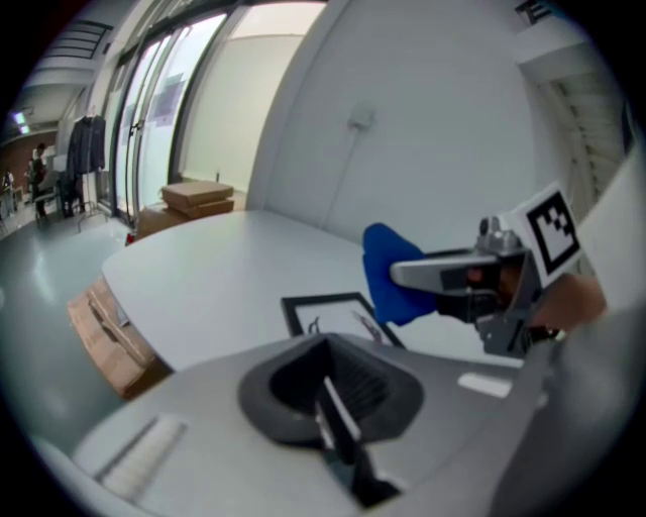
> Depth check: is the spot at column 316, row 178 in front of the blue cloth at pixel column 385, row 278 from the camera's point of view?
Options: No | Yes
No
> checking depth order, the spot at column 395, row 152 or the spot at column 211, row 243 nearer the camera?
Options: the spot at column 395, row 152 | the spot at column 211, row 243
the spot at column 211, row 243
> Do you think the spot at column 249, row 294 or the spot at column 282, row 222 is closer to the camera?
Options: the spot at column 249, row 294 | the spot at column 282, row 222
the spot at column 249, row 294
